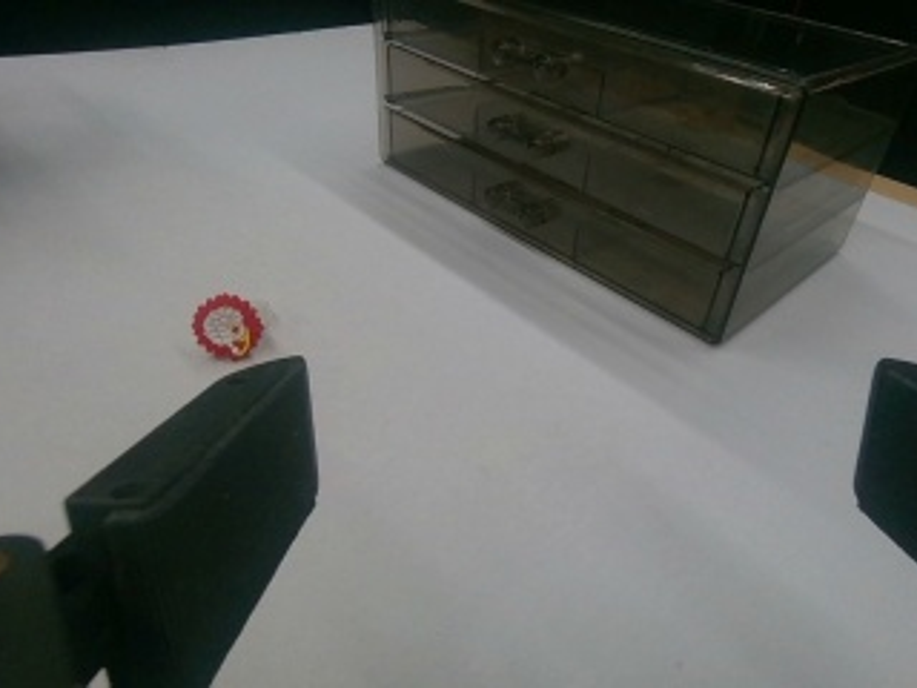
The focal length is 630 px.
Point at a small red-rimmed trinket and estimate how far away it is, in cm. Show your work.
Position in the image: (227, 322)
Opposite edges: (204, 303), (250, 349)
Apparent span = √((250 − 204)² + (349 − 303)²) = 65 px
Real span ≈ 2.2 cm
Distance = focal length × real span ÷ apparent span = 630 × 2.2 ÷ 65 = 21.3 cm
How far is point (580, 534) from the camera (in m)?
0.18
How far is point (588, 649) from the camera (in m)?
0.15
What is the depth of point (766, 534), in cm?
18.2
